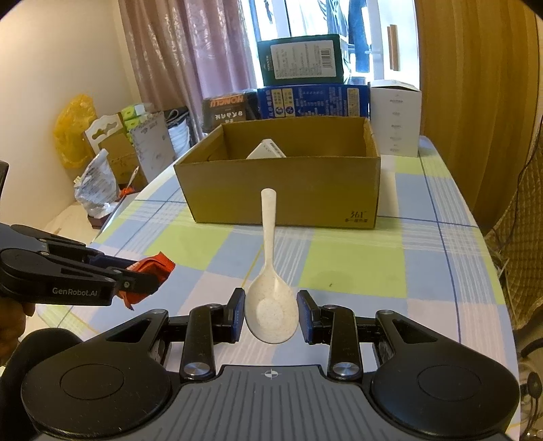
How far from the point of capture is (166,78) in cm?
157.5

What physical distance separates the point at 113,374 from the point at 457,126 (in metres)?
0.97

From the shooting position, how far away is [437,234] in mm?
368

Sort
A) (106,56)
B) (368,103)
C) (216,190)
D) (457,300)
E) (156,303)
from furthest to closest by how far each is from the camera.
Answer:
(106,56), (368,103), (216,190), (156,303), (457,300)

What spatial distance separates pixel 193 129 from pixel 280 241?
162.3 cm

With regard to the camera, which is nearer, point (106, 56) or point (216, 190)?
point (216, 190)

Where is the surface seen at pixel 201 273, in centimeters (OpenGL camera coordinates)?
(-10.5, -6.2, -38.4)

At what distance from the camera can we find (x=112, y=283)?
140 millimetres

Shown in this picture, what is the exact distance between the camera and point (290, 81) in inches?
21.70

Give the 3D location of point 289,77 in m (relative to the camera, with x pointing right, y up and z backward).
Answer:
(0.051, 0.390, -0.544)

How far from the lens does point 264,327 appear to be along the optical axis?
0.396 feet

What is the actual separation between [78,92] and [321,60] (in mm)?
1789

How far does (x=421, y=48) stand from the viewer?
507 millimetres

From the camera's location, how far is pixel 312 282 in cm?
34.3

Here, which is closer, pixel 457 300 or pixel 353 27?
pixel 457 300

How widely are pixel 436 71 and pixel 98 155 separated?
150.5 centimetres

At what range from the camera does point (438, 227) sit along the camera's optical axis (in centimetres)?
38.1

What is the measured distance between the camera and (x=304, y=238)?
416 millimetres

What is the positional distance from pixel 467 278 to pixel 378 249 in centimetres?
15.5

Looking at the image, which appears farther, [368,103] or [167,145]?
[167,145]

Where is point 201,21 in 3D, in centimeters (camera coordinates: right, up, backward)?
(-45.4, 142.7, -120.1)

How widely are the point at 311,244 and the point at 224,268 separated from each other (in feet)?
0.47

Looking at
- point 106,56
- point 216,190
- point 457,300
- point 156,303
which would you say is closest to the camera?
point 457,300
